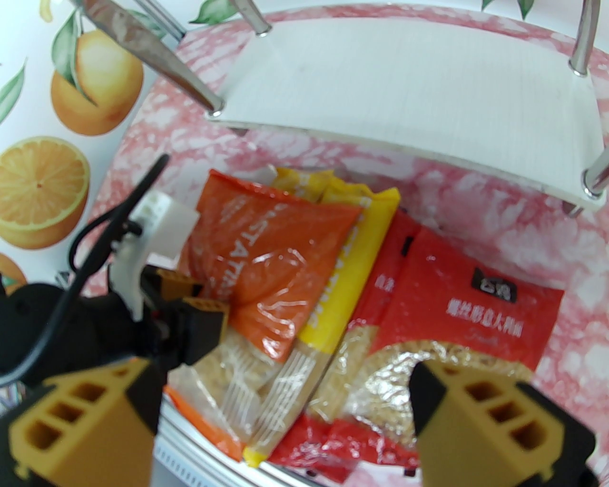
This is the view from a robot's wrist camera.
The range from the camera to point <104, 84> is 62.7 cm.
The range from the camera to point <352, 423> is 23.8 cm.
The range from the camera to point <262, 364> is 28.2 cm.
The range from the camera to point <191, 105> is 54.7 cm.
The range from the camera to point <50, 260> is 62.3 cm.
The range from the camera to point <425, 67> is 28.3 cm.
